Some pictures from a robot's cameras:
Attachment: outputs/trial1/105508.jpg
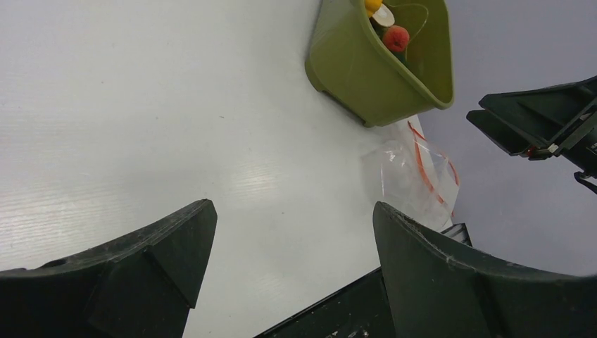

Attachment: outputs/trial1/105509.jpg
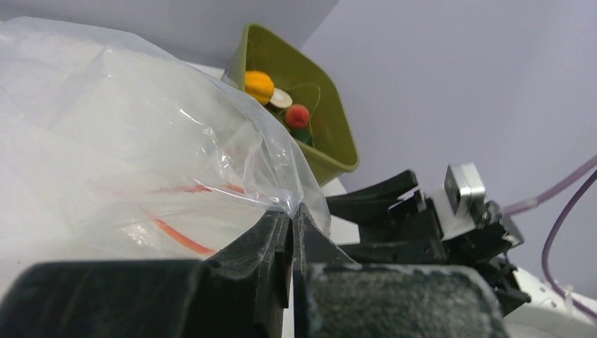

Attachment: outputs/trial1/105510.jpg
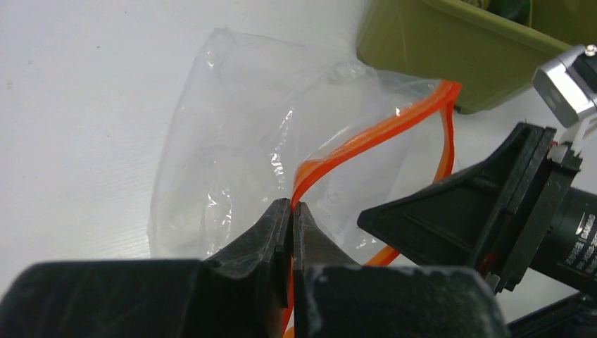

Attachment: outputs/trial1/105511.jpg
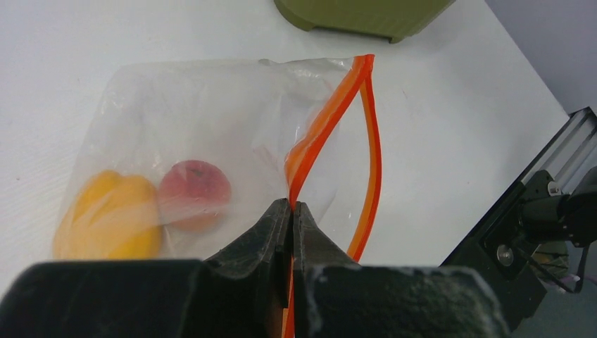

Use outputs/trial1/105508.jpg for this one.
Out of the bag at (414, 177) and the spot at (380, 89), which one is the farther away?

The bag at (414, 177).

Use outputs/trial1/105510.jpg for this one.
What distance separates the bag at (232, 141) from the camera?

About 384 mm.

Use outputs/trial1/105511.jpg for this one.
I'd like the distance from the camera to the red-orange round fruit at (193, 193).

About 302 mm.

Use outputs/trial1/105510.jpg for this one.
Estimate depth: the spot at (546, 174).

About 162 mm.

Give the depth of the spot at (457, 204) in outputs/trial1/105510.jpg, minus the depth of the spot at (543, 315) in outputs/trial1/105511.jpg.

-249 mm.

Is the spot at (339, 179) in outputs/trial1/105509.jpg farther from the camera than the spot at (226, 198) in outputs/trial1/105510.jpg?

Yes.

